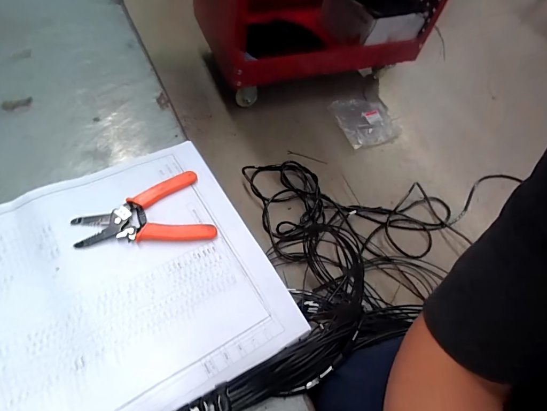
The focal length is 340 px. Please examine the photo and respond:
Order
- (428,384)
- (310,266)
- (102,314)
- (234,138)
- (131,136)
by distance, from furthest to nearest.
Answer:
(234,138) → (310,266) → (131,136) → (102,314) → (428,384)

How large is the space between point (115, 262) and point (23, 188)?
6.00 inches

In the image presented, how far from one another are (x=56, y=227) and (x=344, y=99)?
3.763 ft

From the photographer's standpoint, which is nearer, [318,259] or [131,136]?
[131,136]

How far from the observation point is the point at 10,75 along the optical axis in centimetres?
50.4

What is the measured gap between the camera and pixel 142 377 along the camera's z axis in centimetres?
31.0

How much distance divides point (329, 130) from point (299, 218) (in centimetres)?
42.7

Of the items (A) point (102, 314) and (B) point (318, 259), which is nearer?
(A) point (102, 314)

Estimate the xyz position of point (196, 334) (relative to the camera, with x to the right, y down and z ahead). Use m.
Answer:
(-0.078, 0.129, 0.340)

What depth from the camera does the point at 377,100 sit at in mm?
1368

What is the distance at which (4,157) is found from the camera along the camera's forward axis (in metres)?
0.416

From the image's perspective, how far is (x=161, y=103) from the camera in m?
0.520

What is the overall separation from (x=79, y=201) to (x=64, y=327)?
0.470 ft

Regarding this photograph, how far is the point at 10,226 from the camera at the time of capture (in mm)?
374

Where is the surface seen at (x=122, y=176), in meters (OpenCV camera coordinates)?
(-0.193, -0.037, 0.432)

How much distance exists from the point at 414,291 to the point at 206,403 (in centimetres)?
71.8

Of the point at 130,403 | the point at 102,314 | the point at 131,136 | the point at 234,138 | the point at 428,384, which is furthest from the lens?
the point at 234,138

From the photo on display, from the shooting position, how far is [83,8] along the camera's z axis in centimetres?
68.0

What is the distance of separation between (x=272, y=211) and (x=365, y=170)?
1.245 feet

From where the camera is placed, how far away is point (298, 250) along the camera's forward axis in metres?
0.899

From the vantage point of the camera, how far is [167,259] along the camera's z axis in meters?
0.380

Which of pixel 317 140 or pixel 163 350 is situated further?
pixel 317 140

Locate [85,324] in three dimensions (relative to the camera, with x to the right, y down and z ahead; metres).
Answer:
(-0.183, 0.115, 0.329)
